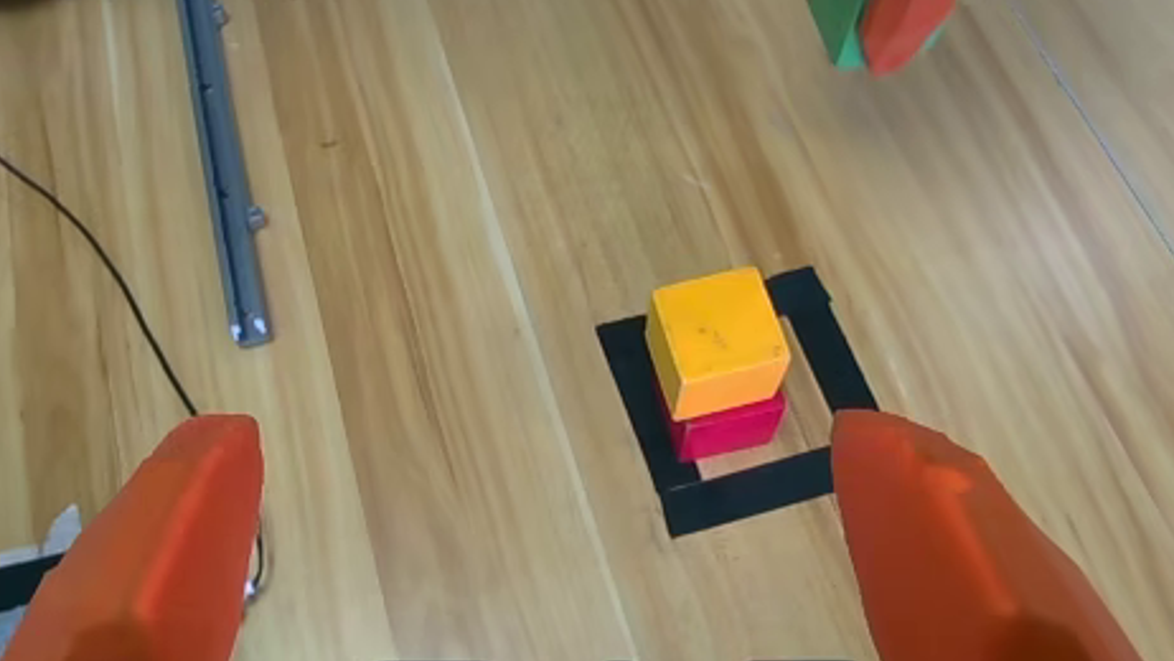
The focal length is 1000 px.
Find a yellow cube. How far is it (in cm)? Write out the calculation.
Pixel: (715, 334)
Edge pixels: (701, 280), (733, 408)
Apparent size = sqrt((733 - 701)^2 + (408 - 280)^2) = 132 px
Physical size: about 4.9 cm
Distance = focal length * physical size / apparent size = 1000 * 4.9 / 132 = 37.1 cm
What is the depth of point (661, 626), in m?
0.392
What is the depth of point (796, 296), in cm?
44.4
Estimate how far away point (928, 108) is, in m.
0.480
